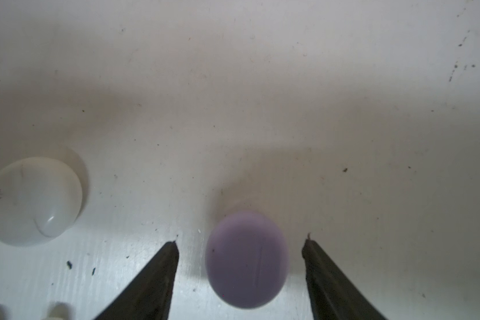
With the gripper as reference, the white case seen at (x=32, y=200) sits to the left.
